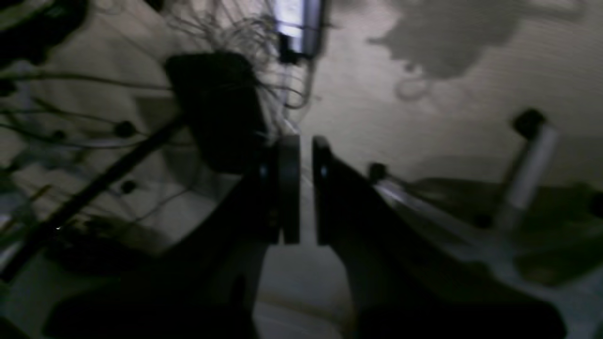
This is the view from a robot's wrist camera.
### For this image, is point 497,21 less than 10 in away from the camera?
yep

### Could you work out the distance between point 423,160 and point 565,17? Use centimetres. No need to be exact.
12

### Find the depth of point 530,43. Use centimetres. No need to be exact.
16

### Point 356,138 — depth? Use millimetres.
213

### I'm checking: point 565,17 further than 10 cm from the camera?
yep

